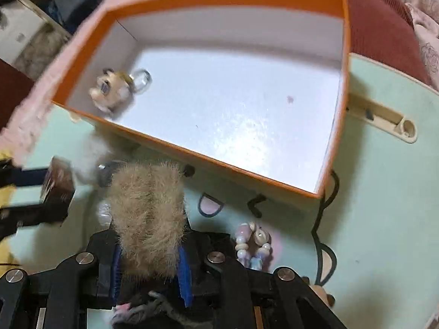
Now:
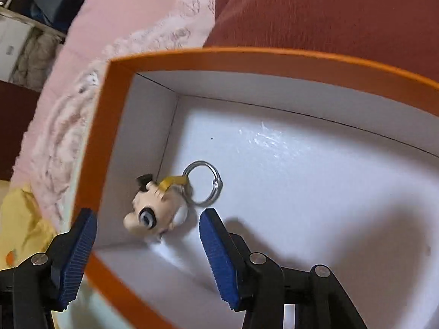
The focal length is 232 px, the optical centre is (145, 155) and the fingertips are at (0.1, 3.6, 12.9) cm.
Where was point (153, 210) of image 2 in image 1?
[109, 82]
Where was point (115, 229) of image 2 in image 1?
[82, 105]
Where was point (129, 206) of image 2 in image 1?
[94, 85]
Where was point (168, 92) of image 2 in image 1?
[133, 39]
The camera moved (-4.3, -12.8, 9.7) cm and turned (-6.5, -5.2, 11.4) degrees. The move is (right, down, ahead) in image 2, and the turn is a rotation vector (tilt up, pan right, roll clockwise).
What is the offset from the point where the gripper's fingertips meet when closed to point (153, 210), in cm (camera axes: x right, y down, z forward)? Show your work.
Same point in image 1: (109, 82)
Lens distortion: small
Without the rotation = (109, 82) rotated by (6.5, 5.2, -11.4) degrees = (112, 60)
Shift in y = 60 - 210 = -150 px
Pixels from centre = 60 - 155 = -95 px
Depth = (focal length · move down - pixels from centre · move ahead) / shift = (232 · (-12.8) - (-95) · 9.7) / (-150) = (-2969.6 - (-921.5)) / (-150) = -2048.1 / (-150) = 13.7 cm
Right of the camera = (x - centre x) · depth / focal length = (153 - 145) · 13.7 / 232 = 0.5 cm
Down from the camera = (y - centre y) · depth / focal length = (210 - 155) · 13.7 / 232 = 3.2 cm
From the fingertips = (right, down, depth) - fingertips = (0.5, 3.2, 13.7) - (0.1, 3.6, 12.9) = (0.4, -0.4, 0.8) cm
Between the fingers? maybe
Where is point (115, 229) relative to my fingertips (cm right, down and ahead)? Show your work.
Same point in image 1: (82, 105)
Lens distortion: small
Without the rotation = (82, 105) rotated by (6.5, 5.2, -11.4) degrees = (91, 90)
Shift in y = 90 - 229 = -139 px
Pixels from centre = 90 - 155 = -65 px
Depth = (focal length · move down - pixels from centre · move ahead) / shift = (232 · (-12.8) - (-65) · 9.7) / (-139) = (-2969.6 - (-630.5)) / (-139) = -2339.1 / (-139) = 16.8 cm
Right of the camera ≈ -2.3 cm
Down from the camera ≈ 5.6 cm
From the fingertips = (right, down, depth) - fingertips = (-2.3, 5.6, 16.8) - (0.1, 3.6, 12.9) = (-2.4, 2.0, 3.9) cm
Between the fingers? no
